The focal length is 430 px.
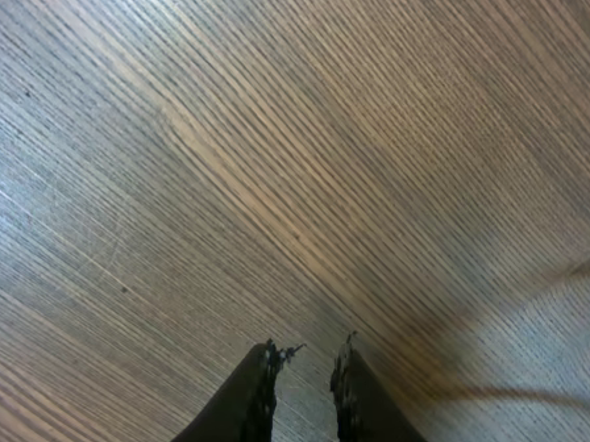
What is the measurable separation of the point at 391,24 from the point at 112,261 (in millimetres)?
140

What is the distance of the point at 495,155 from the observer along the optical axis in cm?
16.5

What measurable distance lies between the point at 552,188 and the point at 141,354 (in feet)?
0.612

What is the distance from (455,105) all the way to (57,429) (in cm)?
22.3

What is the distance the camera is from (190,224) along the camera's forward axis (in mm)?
171

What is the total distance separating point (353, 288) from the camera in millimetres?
181

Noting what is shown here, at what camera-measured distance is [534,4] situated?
148 mm

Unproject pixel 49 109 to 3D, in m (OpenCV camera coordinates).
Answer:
(-0.089, -0.040, 0.157)

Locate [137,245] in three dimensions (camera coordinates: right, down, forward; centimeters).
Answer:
(-6.3, 1.0, 17.3)

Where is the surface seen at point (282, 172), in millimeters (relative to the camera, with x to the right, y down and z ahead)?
(-5, -19, 165)

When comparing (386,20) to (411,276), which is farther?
(411,276)

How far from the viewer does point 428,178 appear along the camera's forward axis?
0.167 meters

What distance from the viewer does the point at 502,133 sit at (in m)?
0.162

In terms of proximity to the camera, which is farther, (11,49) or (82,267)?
(82,267)

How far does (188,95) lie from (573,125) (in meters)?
0.148

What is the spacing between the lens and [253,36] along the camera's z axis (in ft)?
0.494

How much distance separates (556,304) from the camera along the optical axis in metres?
0.185

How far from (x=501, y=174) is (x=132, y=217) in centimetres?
14.7

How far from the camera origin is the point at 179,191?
6.56 inches

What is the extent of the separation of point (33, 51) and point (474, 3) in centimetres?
15.7

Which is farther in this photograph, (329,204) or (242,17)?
(329,204)
